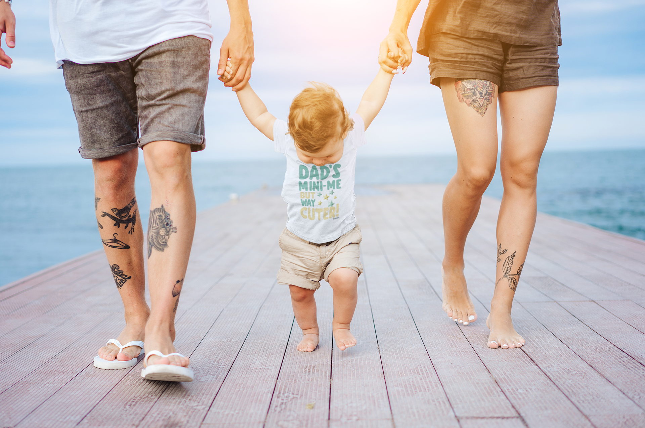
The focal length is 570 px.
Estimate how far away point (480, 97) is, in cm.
183.8
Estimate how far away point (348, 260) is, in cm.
172.9
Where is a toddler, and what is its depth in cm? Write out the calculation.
Pixel: (319, 198)
Edges: (315, 347), (317, 84)
Size in the image = √((317 − 315)² + (347 − 84)²) = 263 px
True size ≈ 81.8 cm
Depth = focal length × true size / size in the image = 570 × 81.8 / 263 = 177.3 cm
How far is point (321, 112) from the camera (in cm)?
163.3
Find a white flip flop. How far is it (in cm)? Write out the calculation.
Pixel: (166, 370)
Edges: (143, 364), (193, 376)
Size in the image = √((193 − 143)² + (376 − 364)²) = 51 px
True size ≈ 13.4 cm
Depth = focal length × true size / size in the image = 570 × 13.4 / 51 = 149.8 cm
